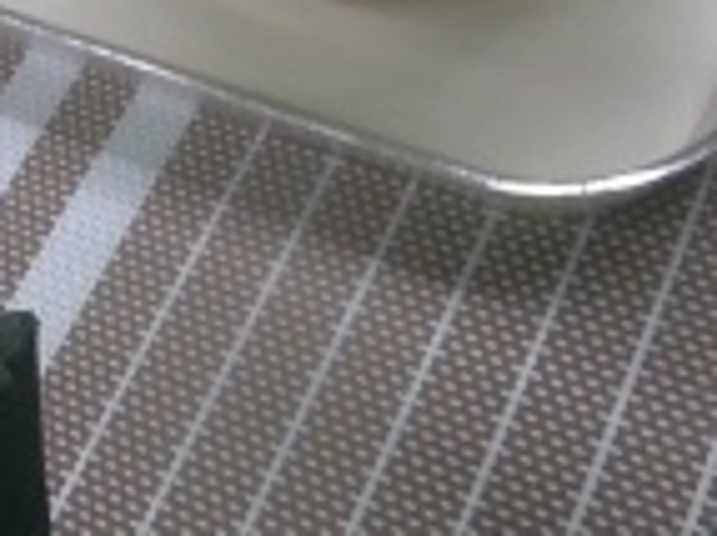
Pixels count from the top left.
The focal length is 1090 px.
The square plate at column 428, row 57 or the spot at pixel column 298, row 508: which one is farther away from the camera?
square plate at column 428, row 57
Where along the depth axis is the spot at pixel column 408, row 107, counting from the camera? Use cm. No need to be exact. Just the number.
17
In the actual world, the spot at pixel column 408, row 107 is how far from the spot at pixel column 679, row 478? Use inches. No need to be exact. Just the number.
3
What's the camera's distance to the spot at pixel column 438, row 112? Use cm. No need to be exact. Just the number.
17
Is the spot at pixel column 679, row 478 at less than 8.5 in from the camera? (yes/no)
Yes.
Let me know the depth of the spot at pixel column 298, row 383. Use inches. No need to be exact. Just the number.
6
